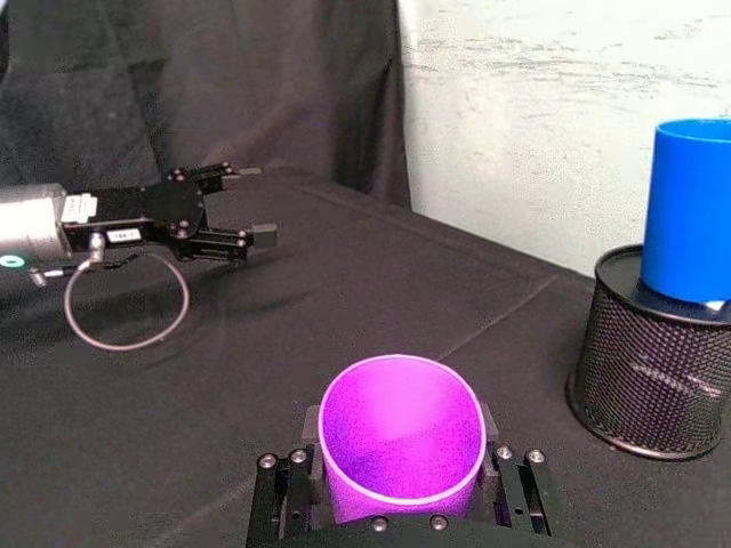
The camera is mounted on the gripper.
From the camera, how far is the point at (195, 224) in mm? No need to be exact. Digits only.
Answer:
336
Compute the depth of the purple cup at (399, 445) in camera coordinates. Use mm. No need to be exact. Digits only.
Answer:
172
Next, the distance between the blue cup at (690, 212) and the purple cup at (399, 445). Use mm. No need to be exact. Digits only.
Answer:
171
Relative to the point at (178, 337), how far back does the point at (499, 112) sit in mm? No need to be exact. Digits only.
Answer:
383
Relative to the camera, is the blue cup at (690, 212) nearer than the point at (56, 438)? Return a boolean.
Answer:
True
